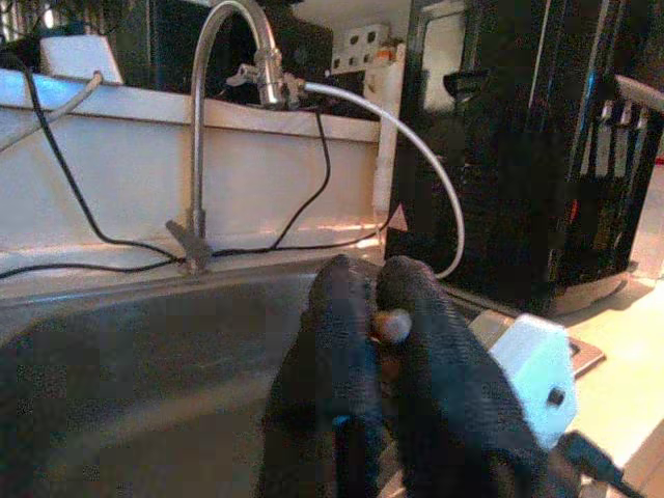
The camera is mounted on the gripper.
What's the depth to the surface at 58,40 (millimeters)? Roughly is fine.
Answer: 425
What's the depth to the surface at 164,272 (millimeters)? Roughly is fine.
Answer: 560
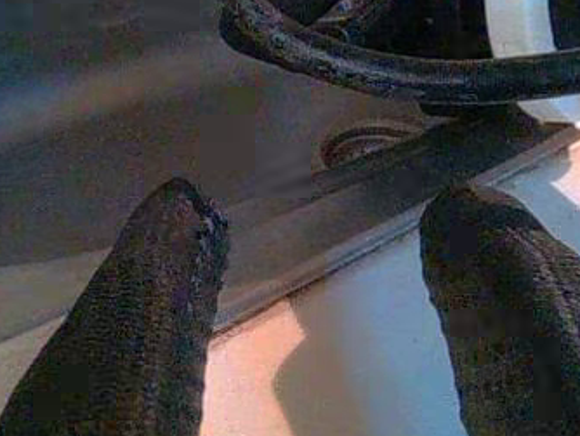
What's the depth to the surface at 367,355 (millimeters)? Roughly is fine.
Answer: 137
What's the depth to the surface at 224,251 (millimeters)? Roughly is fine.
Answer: 101
